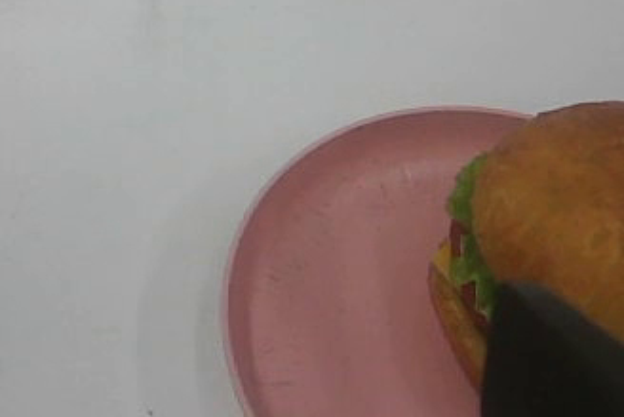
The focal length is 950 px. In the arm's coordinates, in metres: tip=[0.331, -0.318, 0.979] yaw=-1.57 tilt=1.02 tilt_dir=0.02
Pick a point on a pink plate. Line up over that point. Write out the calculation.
Pink plate: at (337, 330)
Going straight down, the gripper lands: below the picture
Gap right in the picture ≈ 0.049 m
Gap up in the picture ≈ 0.109 m
Picture right, in the arm's axes = (cos(yaw), sin(yaw)) = (cos(-1.57), sin(-1.57)) = (0.001, -1.000)
Picture up, in the arm's axes = (-sin(yaw), cos(yaw)) = (1.000, 0.001)
Move = gap right · picture right + gap up · picture up = 0.049 · (0.001, -1.000) + 0.109 · (1.000, 0.001) = (0.109, -0.049) m
New position = tip + move = (0.331, -0.318) + (0.109, -0.049) = (0.440, -0.367) m
Length of the move = √(0.109² + (-0.049)²) = 0.120 m
Lined up before the move (within 0.02 m)? 0.120 ≥ 0.02, so no
